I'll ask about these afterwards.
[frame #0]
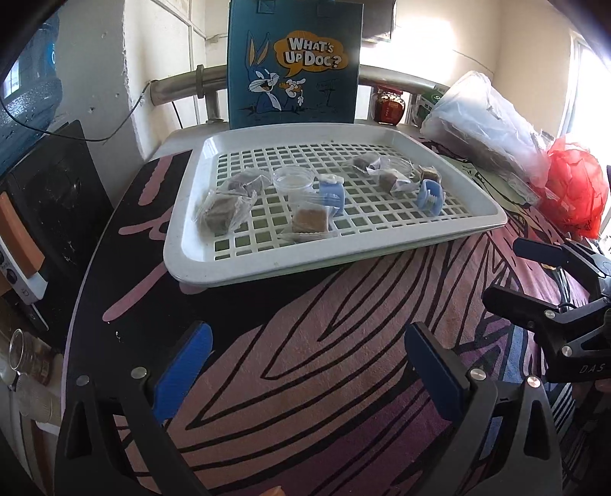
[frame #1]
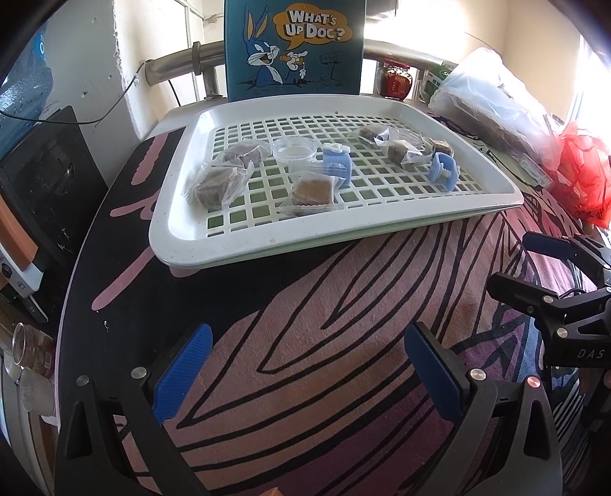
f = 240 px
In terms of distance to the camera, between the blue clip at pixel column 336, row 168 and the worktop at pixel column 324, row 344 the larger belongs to the blue clip.
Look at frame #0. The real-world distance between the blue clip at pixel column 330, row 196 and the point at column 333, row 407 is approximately 14.4 cm.
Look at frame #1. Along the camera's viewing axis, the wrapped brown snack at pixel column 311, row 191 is 13.6 cm out.
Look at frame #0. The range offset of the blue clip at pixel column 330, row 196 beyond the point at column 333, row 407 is 7.2 cm.
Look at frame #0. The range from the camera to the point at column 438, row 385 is 7.0 cm.
